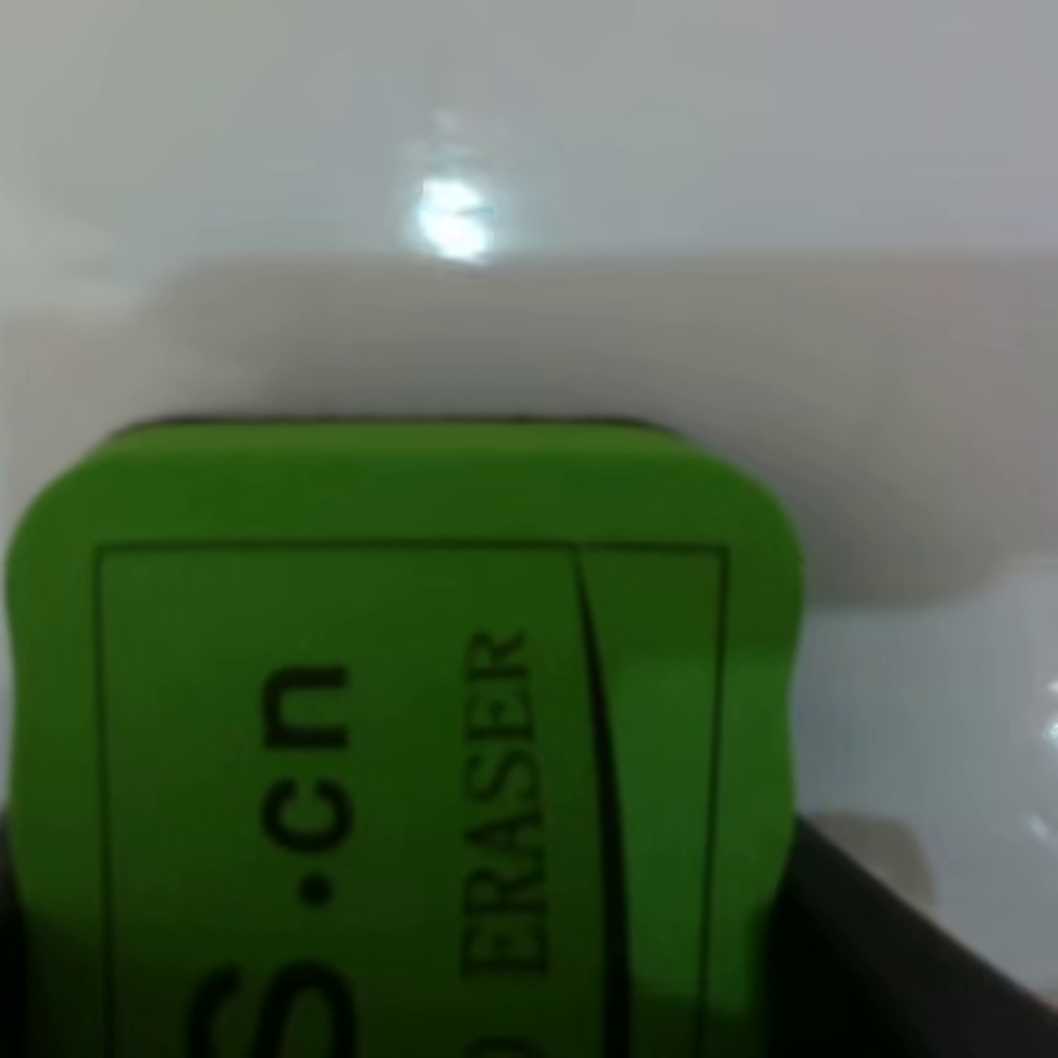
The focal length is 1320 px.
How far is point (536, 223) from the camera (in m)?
0.108
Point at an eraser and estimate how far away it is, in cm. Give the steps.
Location: (397, 728)
Edges: (14, 739), (787, 739)
Apparent span = 787 - 14 = 773 px
Actual span ≈ 5.5 cm
Distance from the camera = focal length · actual span / apparent span = 1320 · 5.5 / 773 = 9.4 cm
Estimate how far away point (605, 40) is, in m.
0.105
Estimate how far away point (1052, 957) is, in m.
0.123
